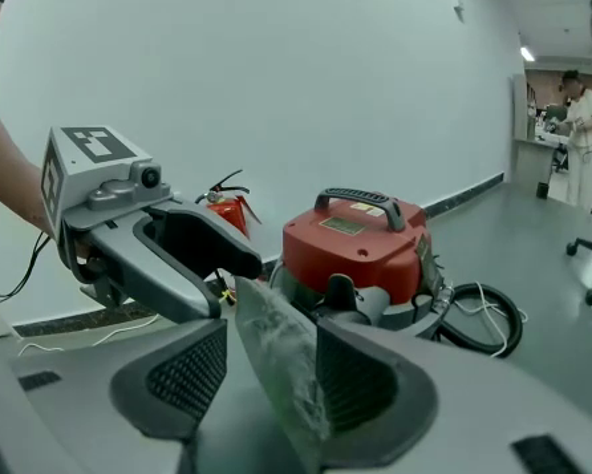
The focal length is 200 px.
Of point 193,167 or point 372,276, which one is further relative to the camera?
point 193,167

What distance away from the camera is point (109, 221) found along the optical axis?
0.325ft

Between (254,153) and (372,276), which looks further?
(254,153)

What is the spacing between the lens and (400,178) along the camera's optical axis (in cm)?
88.9

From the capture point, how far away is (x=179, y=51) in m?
0.38

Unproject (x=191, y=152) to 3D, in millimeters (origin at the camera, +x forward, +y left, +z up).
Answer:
(521, 313, 260)

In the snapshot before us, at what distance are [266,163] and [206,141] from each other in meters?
0.21

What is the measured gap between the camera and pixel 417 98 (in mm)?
749

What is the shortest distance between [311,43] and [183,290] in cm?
80.0

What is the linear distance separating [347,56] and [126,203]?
32.96 inches

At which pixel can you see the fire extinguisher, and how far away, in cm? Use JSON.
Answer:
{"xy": [223, 203], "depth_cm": 52.8}

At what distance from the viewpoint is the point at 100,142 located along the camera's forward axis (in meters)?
0.10

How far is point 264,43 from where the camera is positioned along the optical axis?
0.46 metres

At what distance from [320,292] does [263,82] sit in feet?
2.04

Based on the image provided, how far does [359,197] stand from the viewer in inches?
11.05

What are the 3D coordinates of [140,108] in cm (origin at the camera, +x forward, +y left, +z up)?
(40.6, 44.7, 37.8)

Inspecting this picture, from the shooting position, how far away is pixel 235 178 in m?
0.54

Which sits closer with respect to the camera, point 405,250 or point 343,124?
point 405,250
